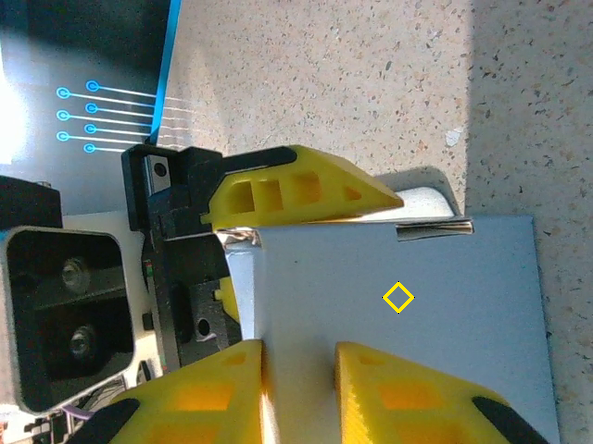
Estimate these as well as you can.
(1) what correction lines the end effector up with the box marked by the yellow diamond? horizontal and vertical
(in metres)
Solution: 0.029 m right, 0.004 m up.
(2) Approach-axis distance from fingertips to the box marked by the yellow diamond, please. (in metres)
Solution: About 0.021 m.
